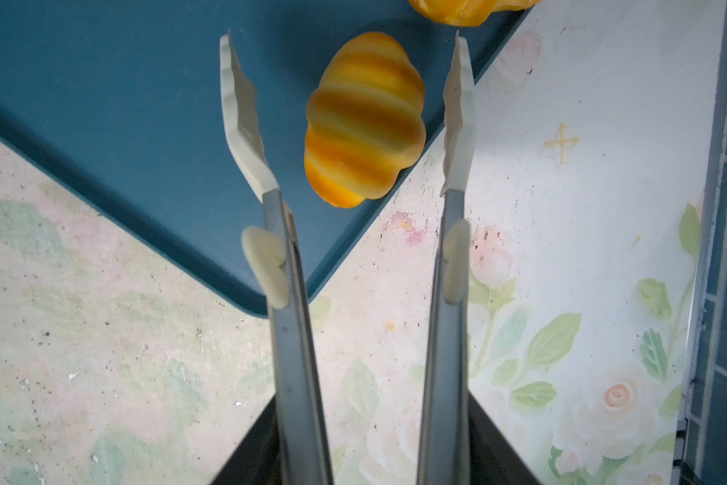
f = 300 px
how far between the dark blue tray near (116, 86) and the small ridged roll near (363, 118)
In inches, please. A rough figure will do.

6 inches

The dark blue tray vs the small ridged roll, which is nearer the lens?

the small ridged roll

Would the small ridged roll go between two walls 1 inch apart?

no

